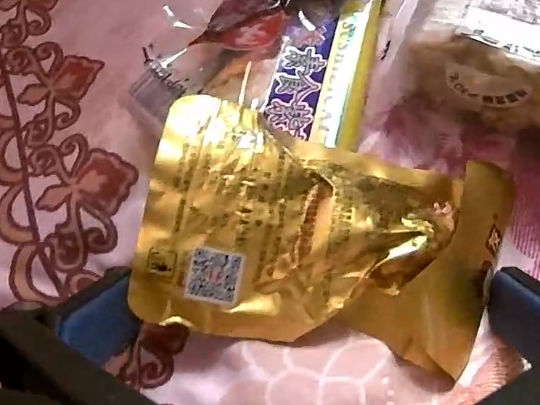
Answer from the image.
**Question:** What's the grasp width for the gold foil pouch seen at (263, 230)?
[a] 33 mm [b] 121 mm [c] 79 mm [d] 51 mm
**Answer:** [d] 51 mm

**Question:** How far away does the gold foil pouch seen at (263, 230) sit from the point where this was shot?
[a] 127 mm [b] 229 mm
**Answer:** [a] 127 mm

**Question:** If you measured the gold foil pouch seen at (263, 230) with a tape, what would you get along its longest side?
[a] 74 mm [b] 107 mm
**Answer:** [a] 74 mm

